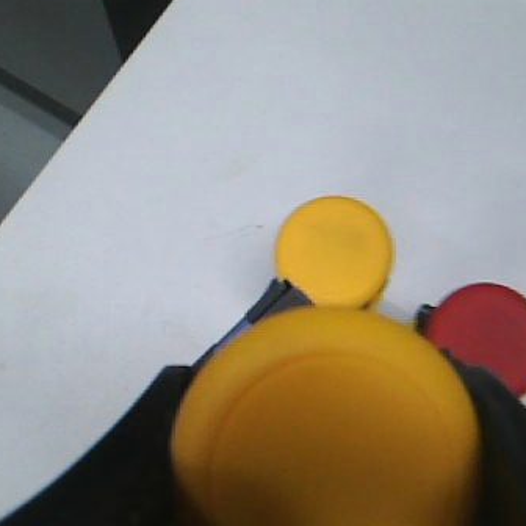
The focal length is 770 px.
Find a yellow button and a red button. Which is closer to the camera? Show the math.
Yellow button: at (324, 448), depth ~ 9.6 cm
Red button: at (489, 326), depth ~ 23.8 cm
Compare the depths: 9.6 < 23.8
Closer: yellow button
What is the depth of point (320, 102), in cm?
33.7
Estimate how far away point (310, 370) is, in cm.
9.9
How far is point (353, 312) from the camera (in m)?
0.107
